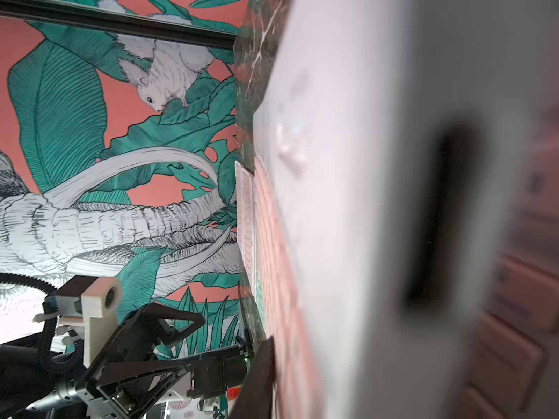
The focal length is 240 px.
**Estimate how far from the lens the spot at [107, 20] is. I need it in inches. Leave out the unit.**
22.9

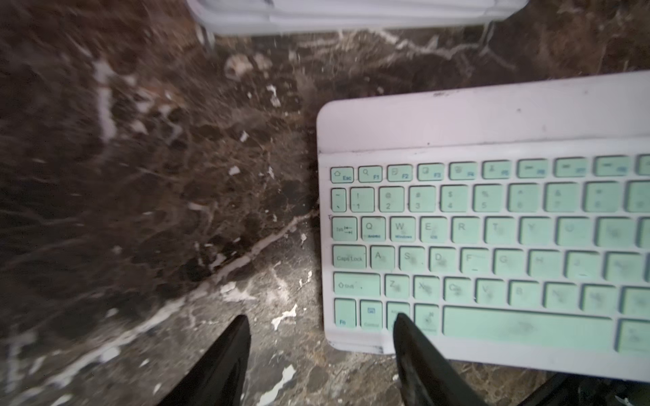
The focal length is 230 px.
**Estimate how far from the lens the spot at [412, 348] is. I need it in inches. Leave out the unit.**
3.1

